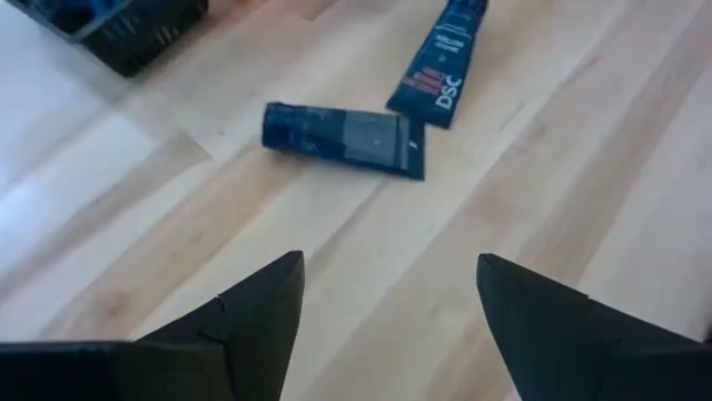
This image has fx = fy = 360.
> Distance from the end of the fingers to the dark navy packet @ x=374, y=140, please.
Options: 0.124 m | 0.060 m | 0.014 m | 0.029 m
0.124 m
